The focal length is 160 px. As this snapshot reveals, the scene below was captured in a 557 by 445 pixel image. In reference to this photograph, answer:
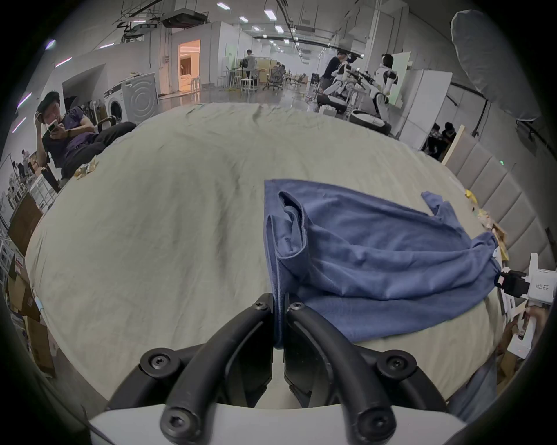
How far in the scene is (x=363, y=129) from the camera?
2.377ft

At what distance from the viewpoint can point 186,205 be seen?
9.21 inches

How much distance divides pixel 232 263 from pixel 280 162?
0.241 metres

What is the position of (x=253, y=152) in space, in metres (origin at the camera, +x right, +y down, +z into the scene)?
(-0.057, -0.163, 0.356)

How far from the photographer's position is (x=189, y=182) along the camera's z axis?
10.60 inches

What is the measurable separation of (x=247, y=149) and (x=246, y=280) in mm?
309

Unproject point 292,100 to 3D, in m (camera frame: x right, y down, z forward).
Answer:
(0.350, -3.169, 3.494)

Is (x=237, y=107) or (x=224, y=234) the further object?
(x=237, y=107)

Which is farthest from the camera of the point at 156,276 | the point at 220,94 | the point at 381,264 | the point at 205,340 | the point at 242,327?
the point at 220,94

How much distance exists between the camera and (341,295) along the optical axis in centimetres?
16.5

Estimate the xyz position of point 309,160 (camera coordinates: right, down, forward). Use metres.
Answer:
(0.071, -0.145, 0.362)

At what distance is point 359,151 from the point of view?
47.0 centimetres

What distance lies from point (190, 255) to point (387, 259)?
264mm

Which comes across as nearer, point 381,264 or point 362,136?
point 381,264

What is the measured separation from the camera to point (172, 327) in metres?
0.129

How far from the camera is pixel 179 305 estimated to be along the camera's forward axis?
0.147 m

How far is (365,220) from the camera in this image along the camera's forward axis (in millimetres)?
254

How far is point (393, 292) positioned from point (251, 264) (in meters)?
0.183

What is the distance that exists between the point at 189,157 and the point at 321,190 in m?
0.298

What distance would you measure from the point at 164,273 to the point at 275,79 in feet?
21.088

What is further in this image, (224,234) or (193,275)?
(224,234)

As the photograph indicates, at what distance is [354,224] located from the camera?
24.4cm

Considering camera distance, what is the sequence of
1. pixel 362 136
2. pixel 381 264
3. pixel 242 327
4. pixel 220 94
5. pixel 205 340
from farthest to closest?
pixel 220 94, pixel 362 136, pixel 381 264, pixel 205 340, pixel 242 327
